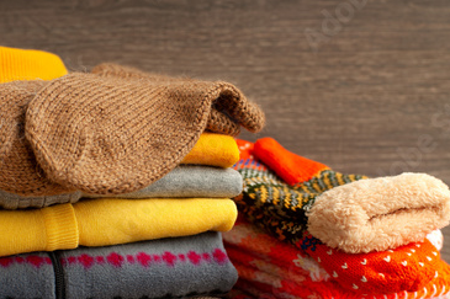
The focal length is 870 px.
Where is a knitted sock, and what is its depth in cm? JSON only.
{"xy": [123, 128], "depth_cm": 72.7}
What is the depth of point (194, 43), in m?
1.011
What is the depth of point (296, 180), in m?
0.884
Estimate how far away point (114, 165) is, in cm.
69.7
